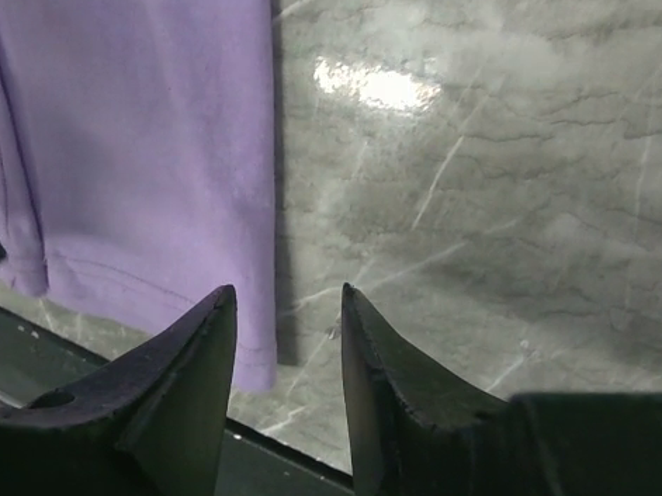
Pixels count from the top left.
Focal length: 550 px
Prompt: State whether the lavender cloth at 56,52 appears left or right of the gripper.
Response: left

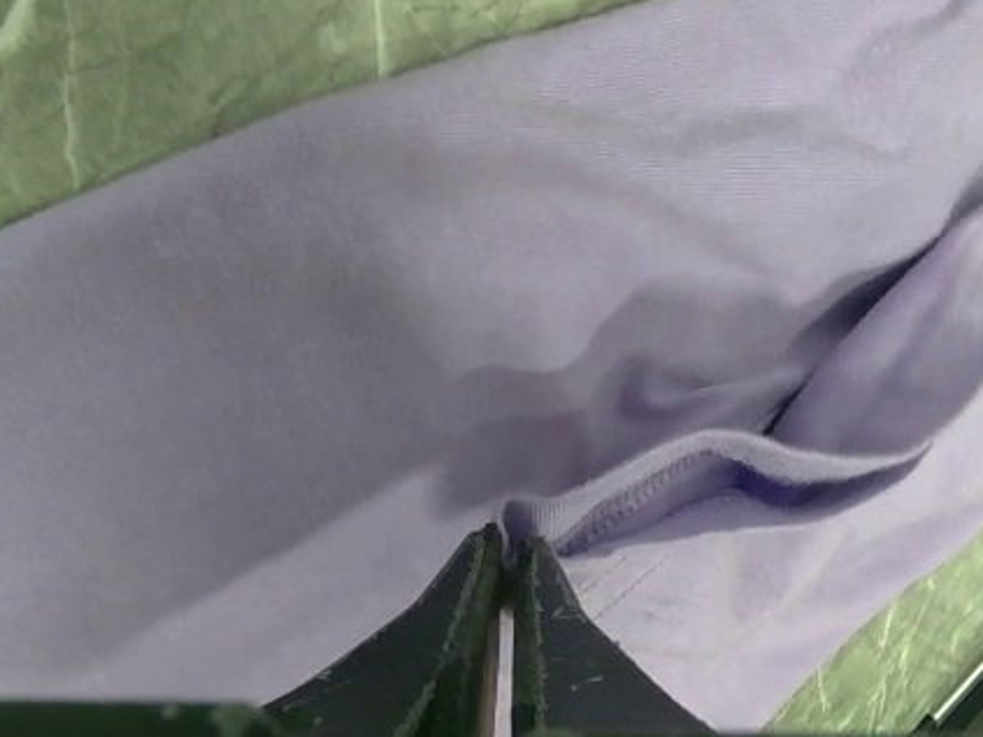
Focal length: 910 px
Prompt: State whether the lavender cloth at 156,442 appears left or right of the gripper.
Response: left

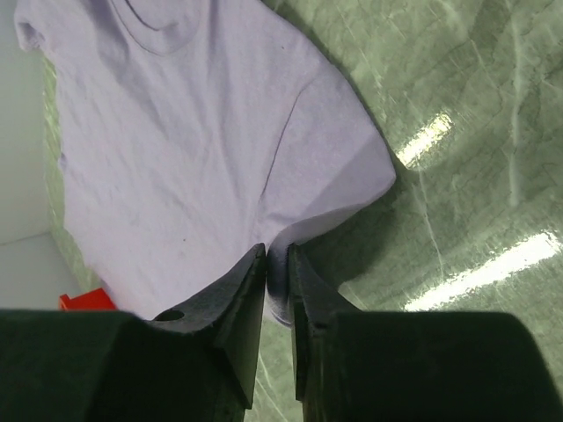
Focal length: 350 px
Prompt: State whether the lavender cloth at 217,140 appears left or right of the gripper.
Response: left

